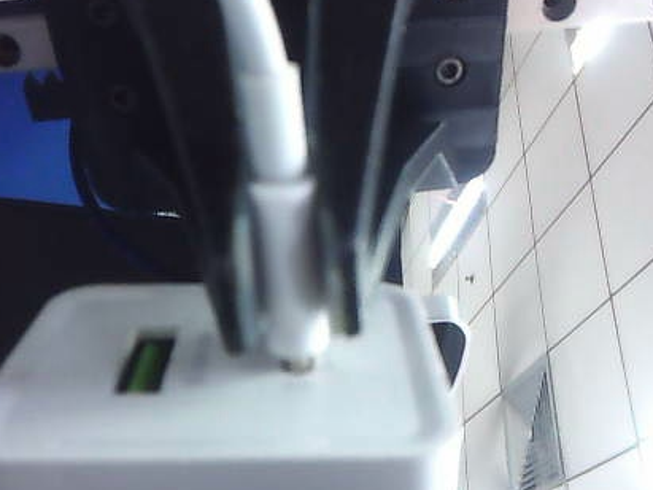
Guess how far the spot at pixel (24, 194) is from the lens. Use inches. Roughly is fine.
About 27 in
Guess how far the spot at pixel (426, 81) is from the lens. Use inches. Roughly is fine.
About 5 in
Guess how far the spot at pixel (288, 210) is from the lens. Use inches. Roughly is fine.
About 3 in
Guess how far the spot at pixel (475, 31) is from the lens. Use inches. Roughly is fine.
About 5 in
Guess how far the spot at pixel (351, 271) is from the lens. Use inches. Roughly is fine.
About 4 in
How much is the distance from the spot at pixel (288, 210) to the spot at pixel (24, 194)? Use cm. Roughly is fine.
About 66 cm
